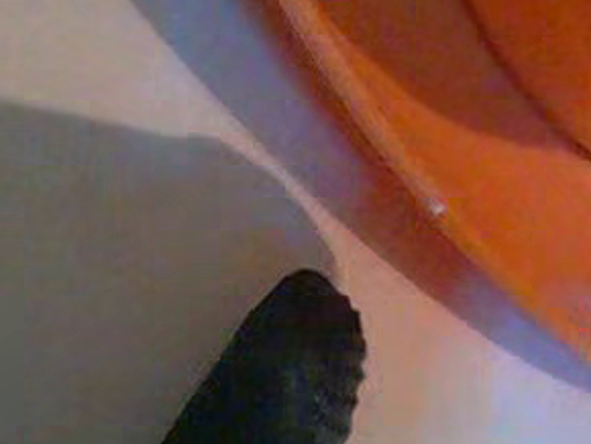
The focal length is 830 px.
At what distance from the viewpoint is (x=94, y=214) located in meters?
0.098

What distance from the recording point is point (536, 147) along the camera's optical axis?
0.497 ft

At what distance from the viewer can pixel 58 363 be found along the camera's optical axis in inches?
3.42

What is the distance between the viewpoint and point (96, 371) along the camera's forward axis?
0.088 metres

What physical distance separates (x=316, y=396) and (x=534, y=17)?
8.6 cm

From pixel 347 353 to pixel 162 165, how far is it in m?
0.033

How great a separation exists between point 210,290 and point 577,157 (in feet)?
0.302

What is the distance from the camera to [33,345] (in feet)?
0.285

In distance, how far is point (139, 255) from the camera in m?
0.098

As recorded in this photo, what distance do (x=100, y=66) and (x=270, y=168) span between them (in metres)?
0.025

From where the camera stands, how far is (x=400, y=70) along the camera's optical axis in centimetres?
13.3

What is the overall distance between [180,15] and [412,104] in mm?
38

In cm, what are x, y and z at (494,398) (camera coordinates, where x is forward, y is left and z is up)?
(12.0, -3.0, -2.7)

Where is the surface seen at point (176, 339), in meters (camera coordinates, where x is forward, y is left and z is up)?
(0.095, 0.013, -0.013)

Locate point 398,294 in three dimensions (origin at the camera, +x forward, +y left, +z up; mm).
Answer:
(118, -15, -11)

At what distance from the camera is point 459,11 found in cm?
15.2

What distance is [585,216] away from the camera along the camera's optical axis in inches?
5.97

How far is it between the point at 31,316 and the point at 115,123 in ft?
0.090
